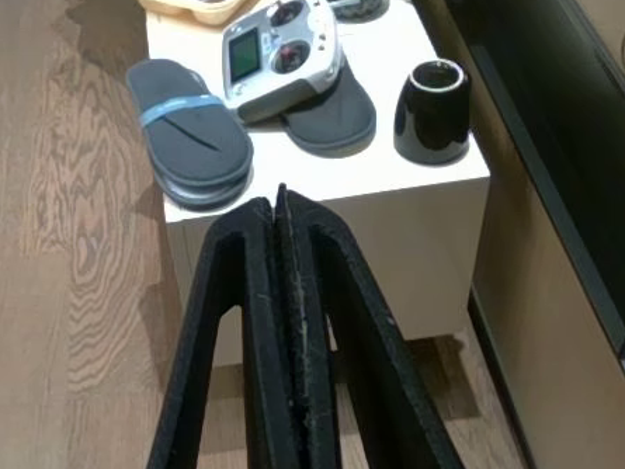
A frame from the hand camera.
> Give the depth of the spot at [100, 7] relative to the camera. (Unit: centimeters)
Close to 205.1 centimeters.
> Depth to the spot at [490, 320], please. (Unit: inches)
Approximately 52.5 inches.
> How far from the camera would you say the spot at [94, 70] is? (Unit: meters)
Its depth is about 1.890 meters.
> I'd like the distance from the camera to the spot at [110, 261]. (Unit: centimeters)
Looks like 151.8 centimeters.
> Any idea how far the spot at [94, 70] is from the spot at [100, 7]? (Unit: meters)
Just about 0.239 meters.
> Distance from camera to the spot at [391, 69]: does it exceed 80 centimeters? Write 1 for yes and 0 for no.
1
